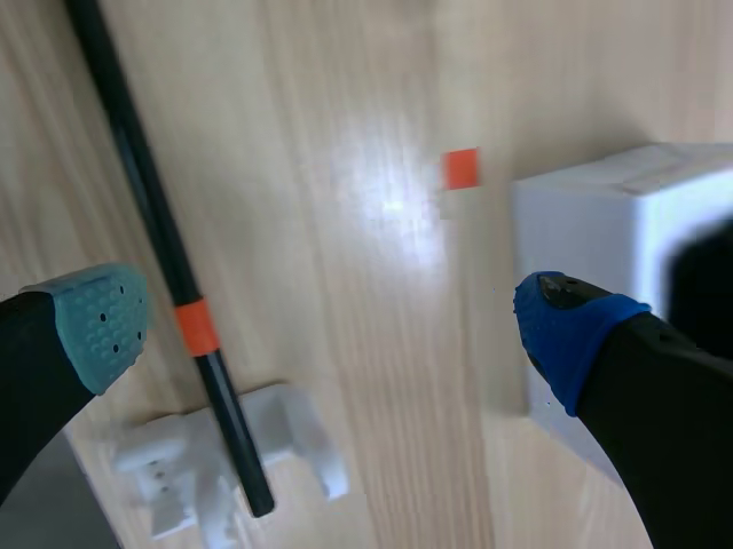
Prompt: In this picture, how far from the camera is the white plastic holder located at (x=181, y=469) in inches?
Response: 7.2 inches.

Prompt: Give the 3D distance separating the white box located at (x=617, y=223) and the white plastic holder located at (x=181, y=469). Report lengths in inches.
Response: 8.1 inches.

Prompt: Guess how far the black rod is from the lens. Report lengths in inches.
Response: 5.7 inches.

